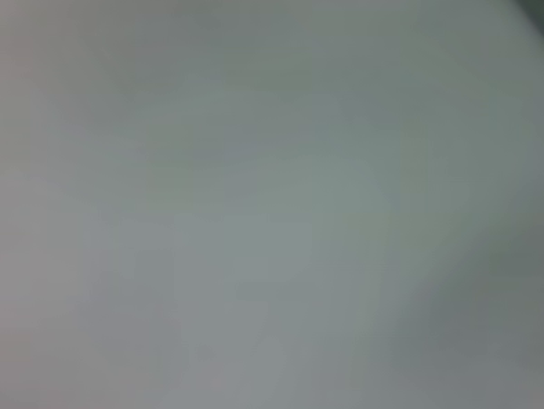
In this picture, how far from the camera is the spot at (308, 359)?
Answer: It's 270 millimetres away.
How far back from the lens is the spot at (387, 141)?
Answer: I'd estimate 291 millimetres.
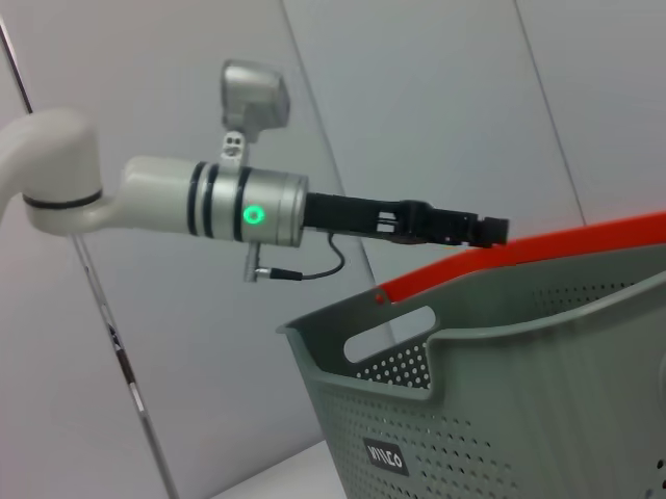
In this picture, how far from the camera is the spot at (420, 347)?
Answer: It's 657 millimetres away.
How far back from the lens is the spot at (249, 299)?
Answer: I'd estimate 854 millimetres.
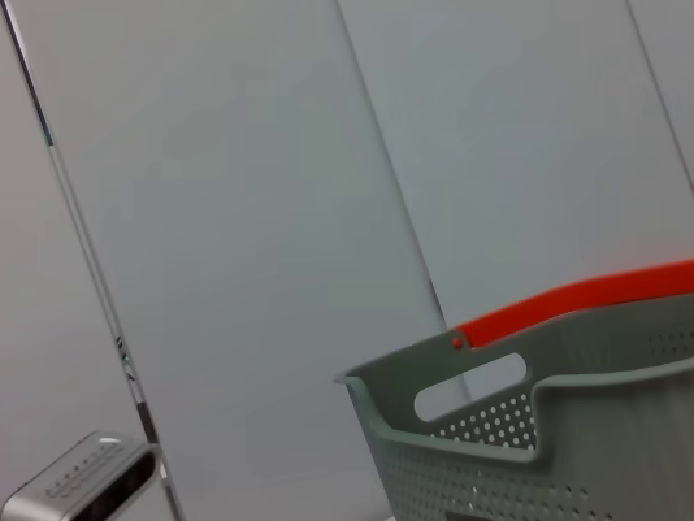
In this picture, how far from the camera is the spot at (235, 129)?
Answer: It's 884 millimetres away.
How far back from the lens is the spot at (74, 57)?
Answer: I'd estimate 832 millimetres.
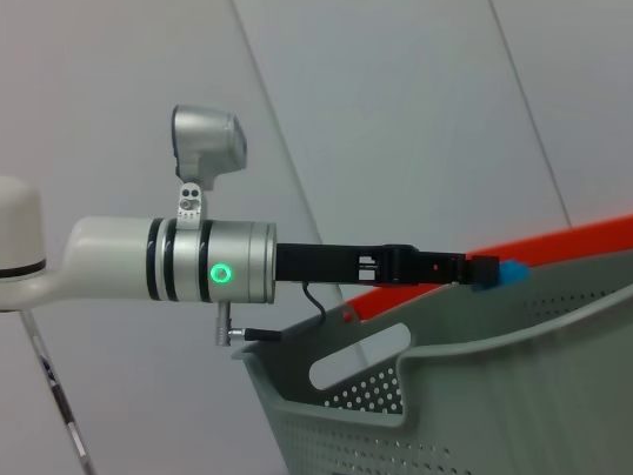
In this picture, how far from the camera is the spot at (491, 430)?
Answer: It's 316 millimetres away.
How far back from the lens is the spot at (341, 14)?
Answer: I'd estimate 764 millimetres.
